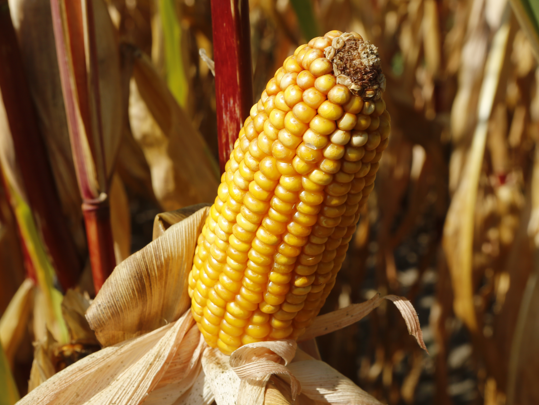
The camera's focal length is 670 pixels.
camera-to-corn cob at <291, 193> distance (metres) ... 0.30
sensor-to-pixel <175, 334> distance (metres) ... 0.36
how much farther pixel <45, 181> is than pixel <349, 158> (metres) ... 0.15
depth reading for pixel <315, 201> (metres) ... 0.30
